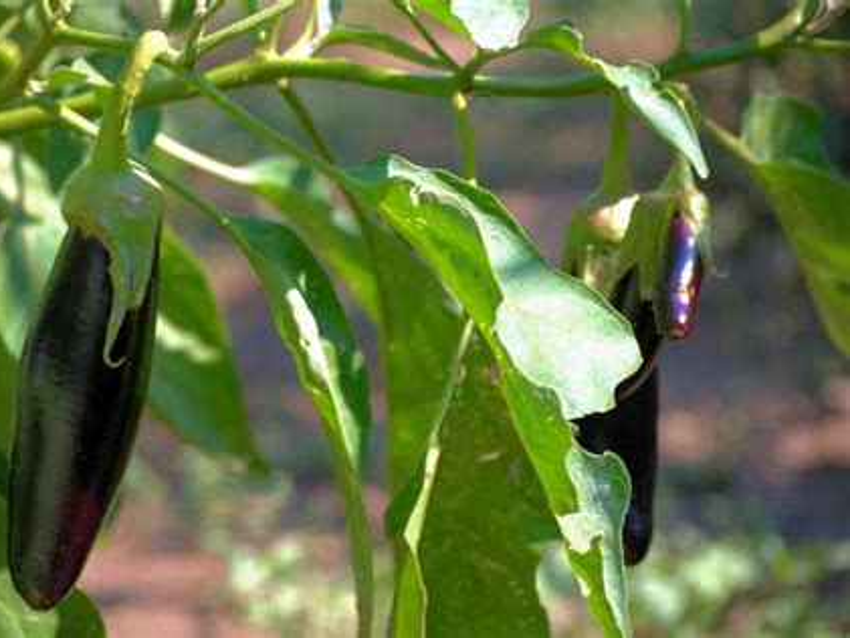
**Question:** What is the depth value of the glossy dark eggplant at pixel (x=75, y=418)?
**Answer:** I'd say 978 millimetres.

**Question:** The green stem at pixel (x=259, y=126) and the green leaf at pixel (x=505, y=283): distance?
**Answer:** Estimated: 122 millimetres.

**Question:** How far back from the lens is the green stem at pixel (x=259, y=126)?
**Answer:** It's roughly 1032 millimetres from the lens.

